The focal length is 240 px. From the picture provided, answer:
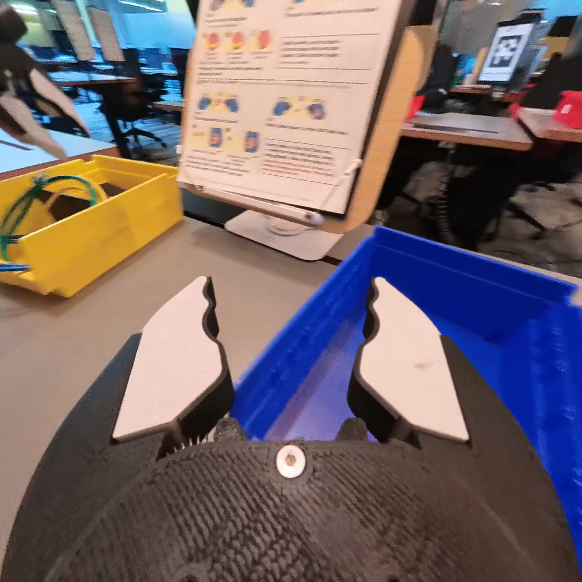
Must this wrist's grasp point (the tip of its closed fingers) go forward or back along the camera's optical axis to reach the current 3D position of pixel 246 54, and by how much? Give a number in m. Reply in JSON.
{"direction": "forward", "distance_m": 0.196}

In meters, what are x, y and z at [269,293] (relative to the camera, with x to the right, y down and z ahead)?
(-0.032, 0.004, 0.373)

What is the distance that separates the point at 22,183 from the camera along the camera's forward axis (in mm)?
416

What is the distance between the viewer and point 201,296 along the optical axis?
106mm

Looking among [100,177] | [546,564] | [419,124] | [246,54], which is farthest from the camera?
[419,124]

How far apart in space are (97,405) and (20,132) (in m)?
0.506

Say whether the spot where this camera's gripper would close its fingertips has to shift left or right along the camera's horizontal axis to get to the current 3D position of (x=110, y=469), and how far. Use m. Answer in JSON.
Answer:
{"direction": "left", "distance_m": 0.038}

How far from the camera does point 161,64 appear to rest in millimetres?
4865

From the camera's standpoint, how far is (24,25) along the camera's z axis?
28.6cm

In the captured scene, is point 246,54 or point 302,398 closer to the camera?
point 302,398

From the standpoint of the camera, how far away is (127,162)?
0.493 m

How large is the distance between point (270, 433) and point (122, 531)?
0.213 meters

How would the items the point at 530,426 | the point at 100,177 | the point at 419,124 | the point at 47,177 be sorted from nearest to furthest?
the point at 530,426
the point at 47,177
the point at 100,177
the point at 419,124

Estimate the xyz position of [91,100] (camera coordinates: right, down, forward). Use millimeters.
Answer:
(-3389, -3229, 4139)

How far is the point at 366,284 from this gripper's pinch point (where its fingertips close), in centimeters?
25.4

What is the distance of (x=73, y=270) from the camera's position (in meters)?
0.343

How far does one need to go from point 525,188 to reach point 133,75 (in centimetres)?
454.5

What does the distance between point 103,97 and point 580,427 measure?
391.8 centimetres

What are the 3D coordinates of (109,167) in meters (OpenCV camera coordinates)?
(-0.383, -0.261, 0.516)

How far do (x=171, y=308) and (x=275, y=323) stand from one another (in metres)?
0.237

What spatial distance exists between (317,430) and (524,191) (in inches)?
138.02

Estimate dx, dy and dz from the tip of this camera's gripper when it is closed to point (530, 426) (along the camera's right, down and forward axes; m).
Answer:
(0.201, 0.121, 0.060)

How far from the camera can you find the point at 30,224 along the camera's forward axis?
433mm

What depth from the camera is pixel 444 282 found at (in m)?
0.313

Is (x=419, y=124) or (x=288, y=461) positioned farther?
(x=419, y=124)

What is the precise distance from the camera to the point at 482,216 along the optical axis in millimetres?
1606

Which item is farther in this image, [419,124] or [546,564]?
[419,124]
